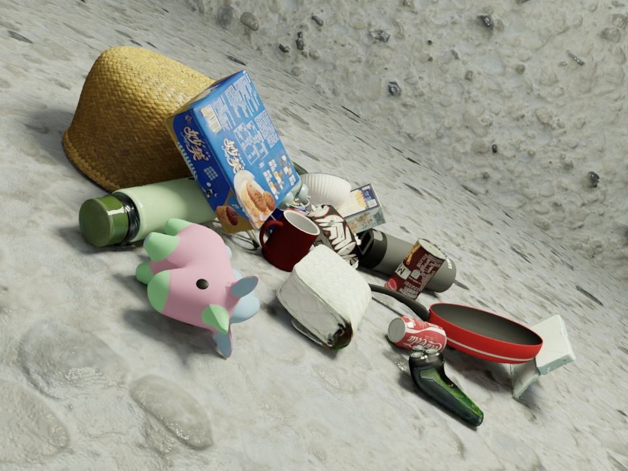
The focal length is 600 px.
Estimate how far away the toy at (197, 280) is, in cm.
79.5
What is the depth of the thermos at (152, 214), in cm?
88.0
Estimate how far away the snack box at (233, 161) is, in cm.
93.1
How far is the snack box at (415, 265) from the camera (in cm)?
121.0
